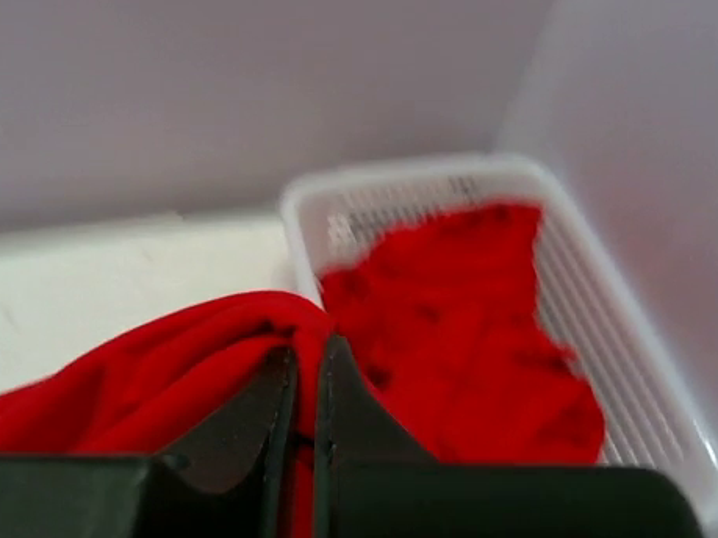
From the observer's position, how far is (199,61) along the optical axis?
509 mm

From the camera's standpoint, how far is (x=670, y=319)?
48.4 cm

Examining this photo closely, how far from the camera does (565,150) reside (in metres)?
0.577

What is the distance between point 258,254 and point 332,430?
53.8 cm

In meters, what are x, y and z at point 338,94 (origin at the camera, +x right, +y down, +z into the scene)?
(-0.020, -0.164, 0.581)

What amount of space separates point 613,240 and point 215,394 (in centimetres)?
46.8

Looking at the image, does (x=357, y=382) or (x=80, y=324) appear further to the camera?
(x=80, y=324)

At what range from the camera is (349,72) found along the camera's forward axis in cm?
56.5

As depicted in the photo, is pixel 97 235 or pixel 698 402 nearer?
pixel 698 402

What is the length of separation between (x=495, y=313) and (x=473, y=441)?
0.385 ft

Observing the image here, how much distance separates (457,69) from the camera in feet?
1.970

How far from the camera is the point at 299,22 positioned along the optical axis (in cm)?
50.8

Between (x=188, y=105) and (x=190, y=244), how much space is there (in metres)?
0.142

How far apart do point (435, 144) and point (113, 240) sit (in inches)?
13.92

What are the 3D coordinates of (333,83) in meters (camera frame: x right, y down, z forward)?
(-0.023, -0.171, 0.569)

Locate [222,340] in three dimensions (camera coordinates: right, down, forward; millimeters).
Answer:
(-34, 18, 152)

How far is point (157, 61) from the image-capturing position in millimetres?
497

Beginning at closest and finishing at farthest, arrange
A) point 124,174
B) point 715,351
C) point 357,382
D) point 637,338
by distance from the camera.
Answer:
point 357,382 < point 715,351 < point 637,338 < point 124,174

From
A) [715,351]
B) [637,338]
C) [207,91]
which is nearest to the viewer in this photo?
[715,351]

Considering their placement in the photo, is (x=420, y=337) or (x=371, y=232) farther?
(x=371, y=232)

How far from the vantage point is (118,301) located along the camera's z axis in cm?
55.7

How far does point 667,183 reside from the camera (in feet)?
1.538

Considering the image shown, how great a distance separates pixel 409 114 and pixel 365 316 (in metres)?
0.247
